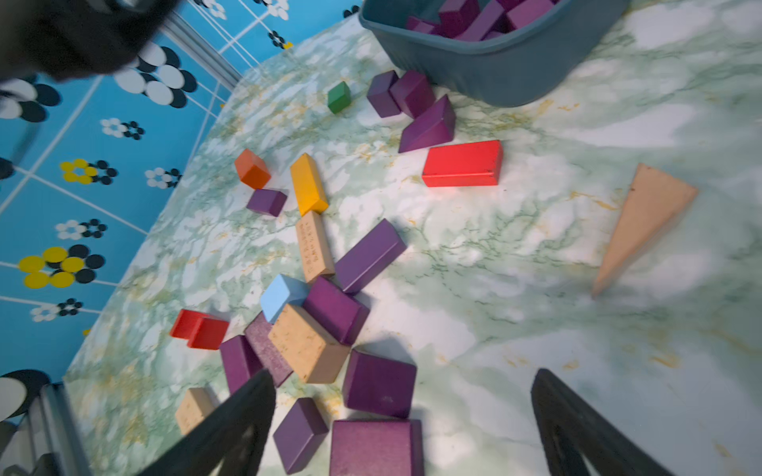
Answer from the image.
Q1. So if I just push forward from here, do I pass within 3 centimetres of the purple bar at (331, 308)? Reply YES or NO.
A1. NO.

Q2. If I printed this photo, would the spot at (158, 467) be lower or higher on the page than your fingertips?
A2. Lower.

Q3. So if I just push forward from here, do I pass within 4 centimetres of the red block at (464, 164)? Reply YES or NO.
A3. NO.

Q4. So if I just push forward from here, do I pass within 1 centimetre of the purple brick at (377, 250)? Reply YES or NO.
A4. NO.

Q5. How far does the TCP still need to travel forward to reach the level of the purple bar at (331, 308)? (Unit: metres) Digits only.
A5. 0.101

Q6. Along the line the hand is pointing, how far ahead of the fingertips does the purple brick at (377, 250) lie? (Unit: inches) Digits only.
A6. 4.8

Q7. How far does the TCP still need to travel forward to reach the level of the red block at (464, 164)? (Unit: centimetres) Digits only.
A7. 14.3

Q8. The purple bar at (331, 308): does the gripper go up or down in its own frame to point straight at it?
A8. down

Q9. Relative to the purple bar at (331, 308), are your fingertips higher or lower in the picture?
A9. Lower.

